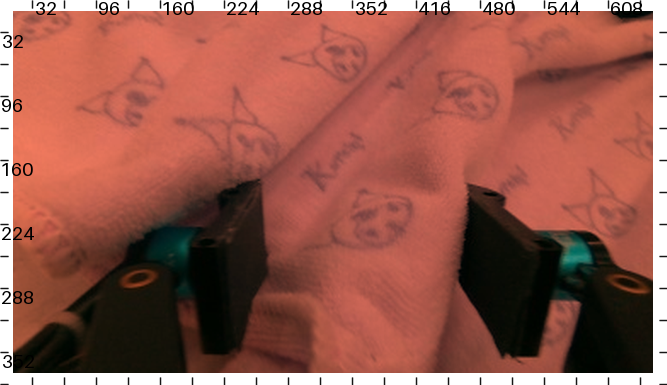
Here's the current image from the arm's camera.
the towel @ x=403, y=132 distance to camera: 11.1 cm
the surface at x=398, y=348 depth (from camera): 7.5 cm
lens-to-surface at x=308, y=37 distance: 10.7 cm
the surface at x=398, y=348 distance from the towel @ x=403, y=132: 6.2 cm
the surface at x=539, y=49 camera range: 15.7 cm
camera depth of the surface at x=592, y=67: 17.8 cm
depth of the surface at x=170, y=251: 7.4 cm
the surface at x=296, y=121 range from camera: 9.6 cm
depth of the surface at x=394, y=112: 12.4 cm
